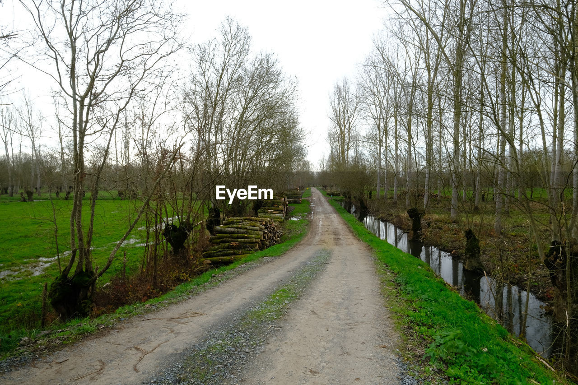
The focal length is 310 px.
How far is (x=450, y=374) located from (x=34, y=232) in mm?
23124

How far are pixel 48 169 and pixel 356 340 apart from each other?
10985mm

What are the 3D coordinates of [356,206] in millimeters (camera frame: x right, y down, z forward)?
(9461, 1911, 44406)

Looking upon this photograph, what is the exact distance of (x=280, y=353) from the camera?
4.67m

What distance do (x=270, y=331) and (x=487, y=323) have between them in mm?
4649

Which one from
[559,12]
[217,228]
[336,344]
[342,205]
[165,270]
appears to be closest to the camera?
[336,344]

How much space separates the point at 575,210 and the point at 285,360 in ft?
24.0

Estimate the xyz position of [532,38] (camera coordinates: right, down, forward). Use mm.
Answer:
(6392, -4060, 8273)

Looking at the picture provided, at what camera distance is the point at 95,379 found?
3975 mm

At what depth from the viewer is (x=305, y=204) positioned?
140ft

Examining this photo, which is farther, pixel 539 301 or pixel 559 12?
pixel 539 301

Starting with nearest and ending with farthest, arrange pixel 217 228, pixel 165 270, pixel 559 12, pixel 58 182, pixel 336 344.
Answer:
pixel 336 344 < pixel 559 12 < pixel 58 182 < pixel 165 270 < pixel 217 228

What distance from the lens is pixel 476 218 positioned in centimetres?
2083

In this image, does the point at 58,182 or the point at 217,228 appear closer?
the point at 58,182

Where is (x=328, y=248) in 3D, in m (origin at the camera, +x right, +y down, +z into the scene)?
(1.84, 2.63, 14.69)

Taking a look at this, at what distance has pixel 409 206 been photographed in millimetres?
29359

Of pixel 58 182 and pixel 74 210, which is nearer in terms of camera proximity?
pixel 74 210

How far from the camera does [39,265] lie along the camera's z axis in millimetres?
13203

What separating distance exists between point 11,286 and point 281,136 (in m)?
17.2

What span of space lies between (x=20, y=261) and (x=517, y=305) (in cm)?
1909

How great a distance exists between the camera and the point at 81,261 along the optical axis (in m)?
8.23

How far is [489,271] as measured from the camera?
12.3 meters

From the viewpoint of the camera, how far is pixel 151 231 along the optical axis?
42.6 ft
